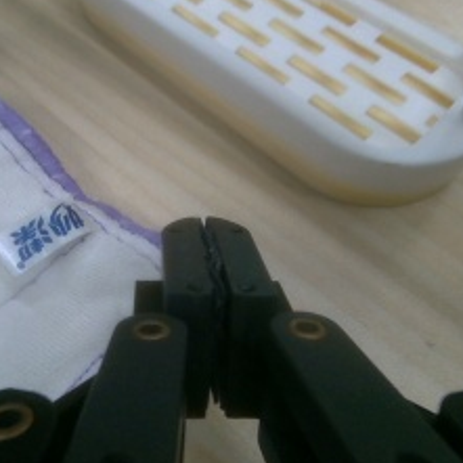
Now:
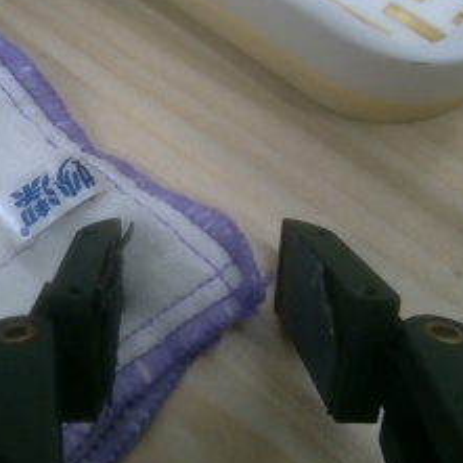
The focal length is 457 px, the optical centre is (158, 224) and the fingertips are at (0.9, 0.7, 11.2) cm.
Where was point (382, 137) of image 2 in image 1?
[365, 219]
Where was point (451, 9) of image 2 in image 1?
[425, 112]
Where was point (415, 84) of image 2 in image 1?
[391, 179]
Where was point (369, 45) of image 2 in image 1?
[348, 147]
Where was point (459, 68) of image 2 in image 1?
[427, 168]
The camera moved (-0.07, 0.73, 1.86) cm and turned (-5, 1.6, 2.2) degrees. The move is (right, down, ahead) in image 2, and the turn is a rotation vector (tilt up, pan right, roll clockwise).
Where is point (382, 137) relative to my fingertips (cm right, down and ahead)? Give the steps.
Match in image 1: (365, 219)
Lens distortion: small
With the camera's turn undone = (365, 219) rotated by (5, -1.6, -2.2) degrees = (350, 172)
Shift in y = 172 − 137 = 35 px
Pixels from centre = 172 − 224 = -52 px
Depth = (focal length × move down − pixels from centre × move ahead) ÷ shift = (457 × 0.73 − (-52) × 1.86) ÷ 35 = (333.61 − (-96.72)) ÷ 35 = 430.33 ÷ 35 = 12.3 cm
Right of the camera = (x − centre x) × depth ÷ focal length = (382 − 158) × 12.3 ÷ 457 = 6.0 cm
Down from the camera = (y − centre y) × depth ÷ focal length = (137 − 224) × 12.3 ÷ 457 = -2.3 cm
Offset = (right, down, depth) − fingertips = (6.0, -2.3, 12.3) − (0.9, 0.7, 11.2) = (5.1, -3.0, 1.1) cm
Would closing now pinch that exact spot? no
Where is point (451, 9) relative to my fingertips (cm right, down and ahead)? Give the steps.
Match in image 1: (425, 112)
Lens distortion: small
With the camera's turn undone = (425, 112) rotated by (5, -1.6, -2.2) degrees = (410, 61)
Shift in y = 61 − 9 = 52 px
Pixels from centre = 61 − 224 = -163 px
Depth = (focal length × move down − pixels from centre × move ahead) ÷ shift = (457 × 0.73 − (-163) × 1.86) ÷ 52 = (333.61 − (-303.18)) ÷ 52 = 636.79 ÷ 52 = 12.2 cm
Right of the camera = (x − centre x) × depth ÷ focal length = (451 − 158) × 12.2 ÷ 457 = 7.8 cm
Down from the camera = (y − centre y) × depth ÷ focal length = (9 − 224) × 12.2 ÷ 457 = -5.7 cm
Offset = (right, down, depth) − fingertips = (7.8, -5.7, 12.2) − (0.9, 0.7, 11.2) = (6.9, -6.4, 1.0) cm
Would closing now pinch that exact spot? no
